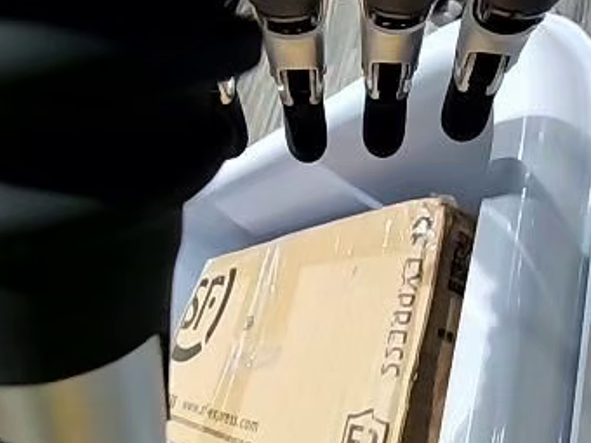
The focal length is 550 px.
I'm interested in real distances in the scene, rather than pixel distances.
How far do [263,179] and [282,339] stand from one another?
87 millimetres

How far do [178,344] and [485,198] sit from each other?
0.288 metres

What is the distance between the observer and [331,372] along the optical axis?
0.706ft

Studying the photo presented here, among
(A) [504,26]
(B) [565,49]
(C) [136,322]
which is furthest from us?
(B) [565,49]

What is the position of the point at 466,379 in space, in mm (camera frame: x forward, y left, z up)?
(117, -38, -35)

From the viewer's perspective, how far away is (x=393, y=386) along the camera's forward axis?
0.180 m

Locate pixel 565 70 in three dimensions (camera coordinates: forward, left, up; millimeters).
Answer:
(137, -70, 39)

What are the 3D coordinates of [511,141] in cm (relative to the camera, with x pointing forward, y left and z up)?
(13.8, -5.6, 2.1)

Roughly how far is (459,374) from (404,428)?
61 millimetres

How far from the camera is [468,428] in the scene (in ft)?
0.368

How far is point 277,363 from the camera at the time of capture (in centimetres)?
25.7

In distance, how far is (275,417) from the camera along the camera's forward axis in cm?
24.0

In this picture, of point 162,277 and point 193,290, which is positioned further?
point 193,290

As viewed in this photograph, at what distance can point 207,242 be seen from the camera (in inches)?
15.31

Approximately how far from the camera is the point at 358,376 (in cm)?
19.9

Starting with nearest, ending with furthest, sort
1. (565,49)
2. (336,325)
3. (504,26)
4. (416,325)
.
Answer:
1. (504,26)
2. (565,49)
3. (416,325)
4. (336,325)

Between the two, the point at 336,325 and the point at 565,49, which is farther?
the point at 336,325

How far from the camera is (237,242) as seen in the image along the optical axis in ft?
1.220

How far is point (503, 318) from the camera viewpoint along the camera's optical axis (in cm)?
11.6

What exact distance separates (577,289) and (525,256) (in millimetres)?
13

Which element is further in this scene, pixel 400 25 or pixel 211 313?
pixel 211 313

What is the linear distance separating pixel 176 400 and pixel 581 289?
0.937 ft
